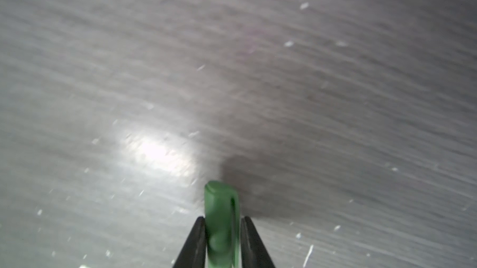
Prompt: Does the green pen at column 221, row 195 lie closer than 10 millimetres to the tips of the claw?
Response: no

